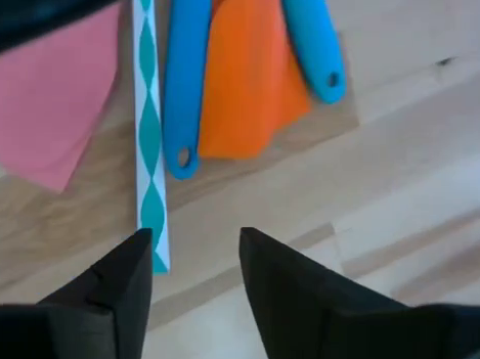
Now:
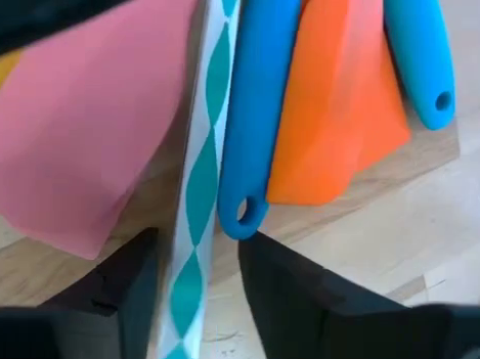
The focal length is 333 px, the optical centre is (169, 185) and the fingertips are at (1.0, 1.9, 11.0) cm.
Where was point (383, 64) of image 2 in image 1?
[283, 52]
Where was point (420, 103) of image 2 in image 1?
[315, 82]
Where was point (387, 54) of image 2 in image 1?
[288, 43]
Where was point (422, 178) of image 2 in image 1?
[328, 141]
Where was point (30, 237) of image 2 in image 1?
[11, 175]
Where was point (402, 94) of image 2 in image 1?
[306, 75]
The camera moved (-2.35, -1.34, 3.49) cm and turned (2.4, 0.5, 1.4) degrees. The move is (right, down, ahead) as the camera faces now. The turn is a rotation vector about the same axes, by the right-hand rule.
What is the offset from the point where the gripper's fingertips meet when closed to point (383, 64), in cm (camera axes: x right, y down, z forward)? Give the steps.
Match in image 1: (283, 52)
Lens distortion: small
Corrected for the turn = (283, 52) rotated by (-2.4, -0.5, -1.4) degrees = (275, 66)
Parallax in x = 275 - 383 = -108 px
Pixels from centre = 275 - 169 = 106 px
Depth = (focal length * move right - pixels from centre * move ahead) / parallax = (333 * (-2.35) - 106 * 3.49) / (-108) = (-782.55 - 369.94) / (-108) = -1152.49 / (-108) = 10.7 cm
Right of the camera = (x - centre x) * depth / focal length = (383 - 169) * 10.7 / 333 = 6.9 cm
Down from the camera = (y - centre y) * depth / focal length = (64 - 185) * 10.7 / 333 = -3.9 cm
Offset = (right, down, depth) - fingertips = (6.9, -3.9, 10.7) - (1.0, 1.9, 11.0) = (5.9, -5.8, -0.3) cm
Is that point where the fingertips would close? no
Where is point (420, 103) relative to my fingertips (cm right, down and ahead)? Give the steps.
Match in image 1: (315, 82)
Lens distortion: small
Corrected for the turn = (315, 82) rotated by (-2.4, -0.5, -1.4) degrees = (307, 94)
Parallax in x = 307 - 420 = -113 px
Pixels from centre = 307 - 169 = 138 px
Depth = (focal length * move right - pixels from centre * move ahead) / parallax = (333 * (-2.35) - 138 * 3.49) / (-113) = (-782.55 - 481.62) / (-113) = -1264.17 / (-113) = 11.2 cm
Right of the camera ~ 8.6 cm
Down from the camera ~ -2.8 cm
Offset = (right, down, depth) - fingertips = (8.6, -2.8, 11.2) - (1.0, 1.9, 11.0) = (7.6, -4.7, 0.2) cm
Is that point where the fingertips would close? no
